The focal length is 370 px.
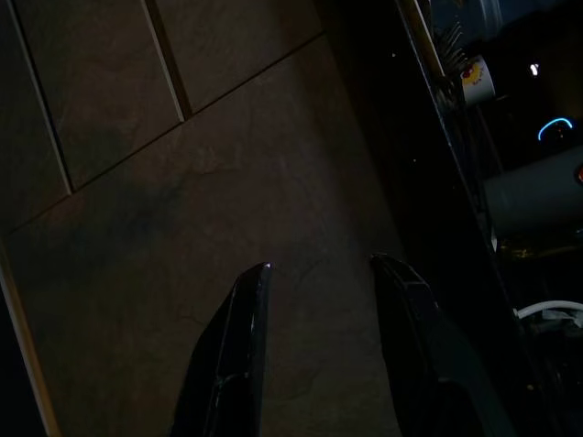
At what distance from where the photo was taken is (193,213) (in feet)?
1.47

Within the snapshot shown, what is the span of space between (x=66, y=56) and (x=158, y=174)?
0.27m

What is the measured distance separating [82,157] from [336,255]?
42.2 centimetres

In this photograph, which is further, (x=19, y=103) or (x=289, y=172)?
(x=19, y=103)

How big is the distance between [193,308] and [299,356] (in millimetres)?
148

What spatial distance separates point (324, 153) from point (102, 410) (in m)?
0.51

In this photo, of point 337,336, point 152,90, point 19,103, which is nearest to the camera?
point 337,336

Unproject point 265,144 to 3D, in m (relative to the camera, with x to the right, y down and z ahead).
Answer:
(-0.028, -0.080, 0.398)

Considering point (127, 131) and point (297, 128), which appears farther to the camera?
point (127, 131)

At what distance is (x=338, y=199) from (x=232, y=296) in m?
0.28

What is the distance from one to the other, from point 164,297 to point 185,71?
0.28m

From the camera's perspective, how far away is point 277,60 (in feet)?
1.27

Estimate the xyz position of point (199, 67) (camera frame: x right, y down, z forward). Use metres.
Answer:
(-0.110, -0.180, 0.436)

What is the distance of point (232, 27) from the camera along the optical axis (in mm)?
411

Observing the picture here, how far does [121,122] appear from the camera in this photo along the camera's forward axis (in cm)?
50.4

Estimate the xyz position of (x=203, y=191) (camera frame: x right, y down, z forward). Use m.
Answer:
(-0.104, -0.032, 0.440)

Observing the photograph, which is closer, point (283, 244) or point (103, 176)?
point (283, 244)

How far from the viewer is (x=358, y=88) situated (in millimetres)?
346

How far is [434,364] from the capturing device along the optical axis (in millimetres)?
68

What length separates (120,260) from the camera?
1.689 ft

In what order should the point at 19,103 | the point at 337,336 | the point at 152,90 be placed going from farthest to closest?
the point at 19,103 > the point at 152,90 > the point at 337,336

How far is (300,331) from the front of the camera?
0.39m

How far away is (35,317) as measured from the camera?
0.63 metres
